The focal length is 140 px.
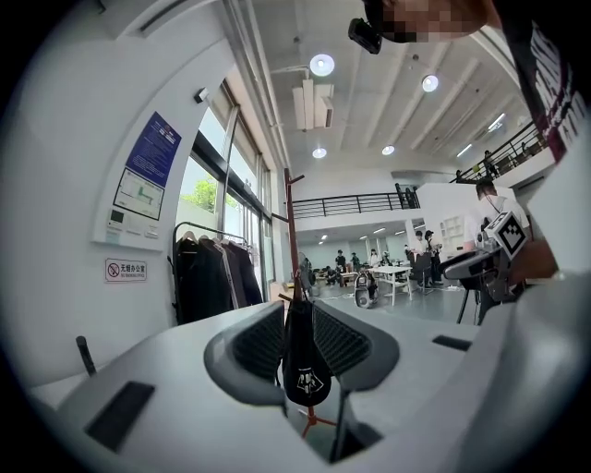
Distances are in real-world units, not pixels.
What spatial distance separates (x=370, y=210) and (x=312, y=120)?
12.772 feet

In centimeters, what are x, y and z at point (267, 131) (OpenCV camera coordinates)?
(-78.9, -276.3, 318.6)

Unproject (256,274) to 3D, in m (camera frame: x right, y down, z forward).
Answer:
(-0.850, 0.842, 2.791)

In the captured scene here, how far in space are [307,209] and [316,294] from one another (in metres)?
3.175

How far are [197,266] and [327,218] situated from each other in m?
4.963

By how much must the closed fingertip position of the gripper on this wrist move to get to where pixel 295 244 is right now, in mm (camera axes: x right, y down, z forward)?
(-16, -9, 533)

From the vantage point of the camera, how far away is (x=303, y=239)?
5.946m

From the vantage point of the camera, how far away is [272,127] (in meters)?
3.120

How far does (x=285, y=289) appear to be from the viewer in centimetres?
317.3

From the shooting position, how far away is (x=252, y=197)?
276.0 centimetres

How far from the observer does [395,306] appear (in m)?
2.267

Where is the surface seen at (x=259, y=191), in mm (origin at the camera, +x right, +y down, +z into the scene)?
(-977, -1143, 3535)

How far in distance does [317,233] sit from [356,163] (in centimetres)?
359.8

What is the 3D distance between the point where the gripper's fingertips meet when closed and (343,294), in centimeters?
449.5

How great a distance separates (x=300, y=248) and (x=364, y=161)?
481.9cm

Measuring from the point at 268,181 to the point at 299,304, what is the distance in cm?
461.9

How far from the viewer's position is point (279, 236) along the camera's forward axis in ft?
13.900

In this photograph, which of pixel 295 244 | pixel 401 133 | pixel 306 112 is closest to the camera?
pixel 295 244

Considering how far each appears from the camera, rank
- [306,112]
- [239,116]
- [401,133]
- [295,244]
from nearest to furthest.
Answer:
[295,244] → [239,116] → [306,112] → [401,133]

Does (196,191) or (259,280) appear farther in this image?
(259,280)

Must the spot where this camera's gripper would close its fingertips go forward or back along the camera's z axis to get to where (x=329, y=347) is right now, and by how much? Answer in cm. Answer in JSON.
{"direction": "back", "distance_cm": 4.1}

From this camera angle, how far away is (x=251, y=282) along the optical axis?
46.16 inches

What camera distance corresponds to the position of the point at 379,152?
5.372m

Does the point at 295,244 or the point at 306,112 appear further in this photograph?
the point at 306,112

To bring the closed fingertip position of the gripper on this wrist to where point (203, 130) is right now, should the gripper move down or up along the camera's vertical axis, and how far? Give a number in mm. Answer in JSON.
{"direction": "up", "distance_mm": 1451}

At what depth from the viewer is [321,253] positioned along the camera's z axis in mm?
5806

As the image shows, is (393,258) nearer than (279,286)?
No
